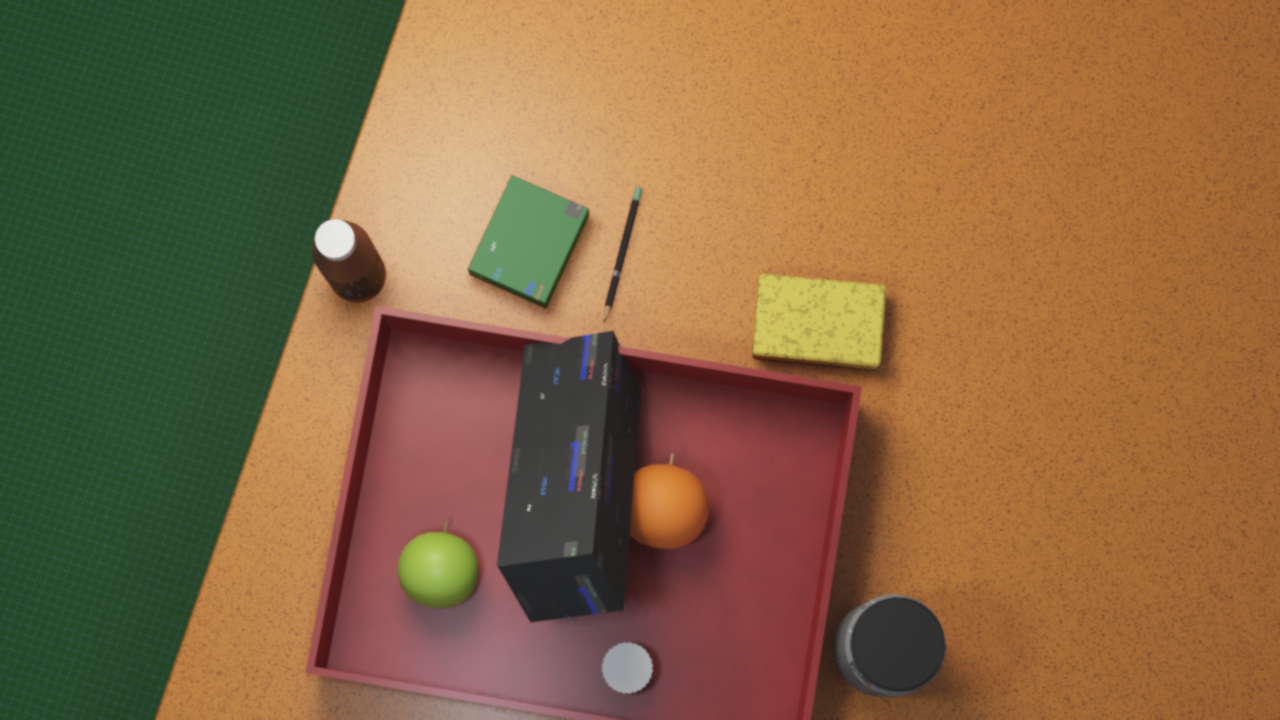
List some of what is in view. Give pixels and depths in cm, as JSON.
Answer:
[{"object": "bottle", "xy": [348, 261], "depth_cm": 173.7}, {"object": "sponge", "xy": [819, 322], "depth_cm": 182.3}]

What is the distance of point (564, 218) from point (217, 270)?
93.7cm

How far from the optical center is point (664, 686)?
1800 millimetres

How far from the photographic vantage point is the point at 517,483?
168.5 cm

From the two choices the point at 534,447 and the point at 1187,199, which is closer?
the point at 534,447

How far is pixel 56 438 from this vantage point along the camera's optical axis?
262.5 cm

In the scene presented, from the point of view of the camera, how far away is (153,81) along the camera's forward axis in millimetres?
2696

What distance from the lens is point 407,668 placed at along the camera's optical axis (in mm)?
1802

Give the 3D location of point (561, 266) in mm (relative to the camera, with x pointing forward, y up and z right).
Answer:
(1831, 78, -66)

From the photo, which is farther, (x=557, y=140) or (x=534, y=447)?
(x=557, y=140)

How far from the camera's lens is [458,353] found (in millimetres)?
1844

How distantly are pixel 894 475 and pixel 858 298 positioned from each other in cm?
15.1

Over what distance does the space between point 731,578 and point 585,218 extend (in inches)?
12.84

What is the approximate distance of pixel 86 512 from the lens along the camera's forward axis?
2611mm

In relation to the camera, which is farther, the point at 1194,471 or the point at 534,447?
the point at 1194,471

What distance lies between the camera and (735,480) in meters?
1.827

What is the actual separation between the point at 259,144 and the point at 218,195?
3.16 inches

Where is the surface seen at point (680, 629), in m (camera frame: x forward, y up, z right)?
(1.807, -0.223, 0.033)
